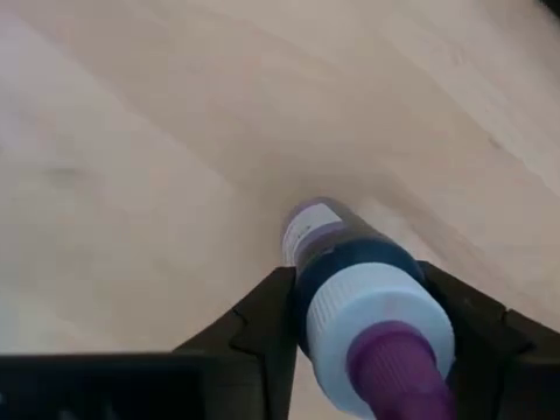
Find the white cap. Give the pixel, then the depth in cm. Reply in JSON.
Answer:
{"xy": [341, 319], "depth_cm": 6.8}

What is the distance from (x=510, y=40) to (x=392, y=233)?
10.8 cm

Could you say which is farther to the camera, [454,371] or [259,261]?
[259,261]

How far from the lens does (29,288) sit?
6.91 inches

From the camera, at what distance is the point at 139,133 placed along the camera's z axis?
170mm

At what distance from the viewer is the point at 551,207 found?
17.7 centimetres

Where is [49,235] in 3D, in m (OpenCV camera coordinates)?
(-0.099, 0.011, 0.173)

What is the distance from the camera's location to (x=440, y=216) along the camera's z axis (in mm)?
176

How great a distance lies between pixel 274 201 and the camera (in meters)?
0.174

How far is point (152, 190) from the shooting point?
0.173m

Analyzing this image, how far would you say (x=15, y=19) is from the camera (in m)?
0.165

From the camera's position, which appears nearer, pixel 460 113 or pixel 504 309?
pixel 504 309

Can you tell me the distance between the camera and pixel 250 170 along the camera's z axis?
17.2cm

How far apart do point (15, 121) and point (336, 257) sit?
15.7 centimetres

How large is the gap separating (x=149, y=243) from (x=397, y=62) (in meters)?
0.139

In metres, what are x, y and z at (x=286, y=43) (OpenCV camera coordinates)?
(0.003, -0.073, 0.168)

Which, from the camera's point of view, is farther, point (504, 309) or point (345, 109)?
point (345, 109)

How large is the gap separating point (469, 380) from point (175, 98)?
0.499ft
